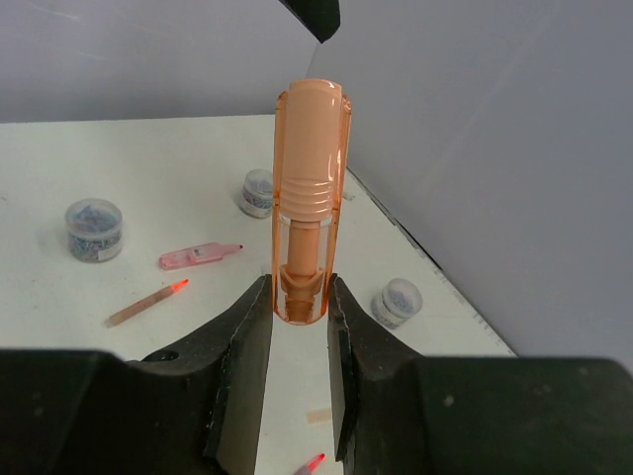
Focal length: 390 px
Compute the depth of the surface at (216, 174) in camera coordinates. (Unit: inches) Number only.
25.6
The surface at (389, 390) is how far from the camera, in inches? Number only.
1.8
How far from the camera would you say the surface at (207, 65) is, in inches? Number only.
28.3
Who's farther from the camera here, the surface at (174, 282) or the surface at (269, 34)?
surface at (269, 34)
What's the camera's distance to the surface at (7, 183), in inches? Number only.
19.5
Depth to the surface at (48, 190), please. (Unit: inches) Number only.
20.1
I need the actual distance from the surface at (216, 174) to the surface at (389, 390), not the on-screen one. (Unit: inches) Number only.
25.4
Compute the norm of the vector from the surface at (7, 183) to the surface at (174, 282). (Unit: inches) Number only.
10.0
